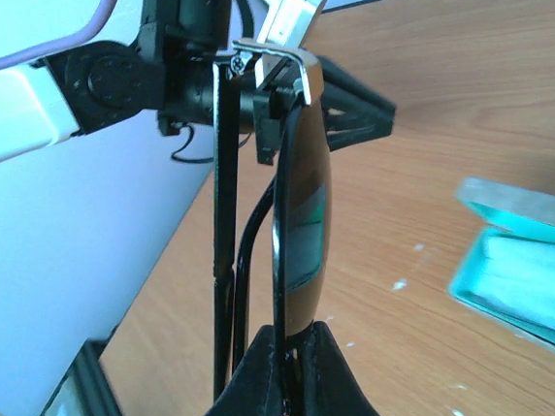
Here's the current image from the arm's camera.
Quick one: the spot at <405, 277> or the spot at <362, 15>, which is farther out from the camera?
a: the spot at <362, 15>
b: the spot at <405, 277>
a
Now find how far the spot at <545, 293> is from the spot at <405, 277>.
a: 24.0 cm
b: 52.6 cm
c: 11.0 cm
c
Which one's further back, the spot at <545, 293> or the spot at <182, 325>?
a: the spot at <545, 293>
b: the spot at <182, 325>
b
